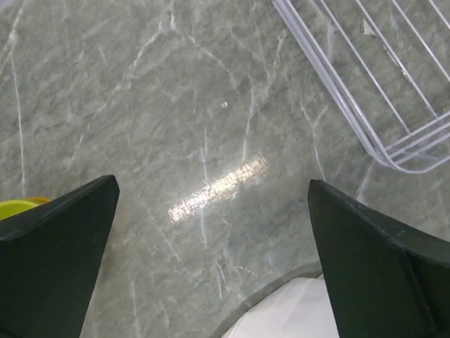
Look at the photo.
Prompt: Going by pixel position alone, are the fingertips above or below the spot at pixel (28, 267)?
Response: In the 2D image, the fingertips are above the spot at pixel (28, 267).

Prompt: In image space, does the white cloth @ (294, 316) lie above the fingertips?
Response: No.

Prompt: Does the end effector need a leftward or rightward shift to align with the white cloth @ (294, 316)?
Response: For the white cloth @ (294, 316), it's right.

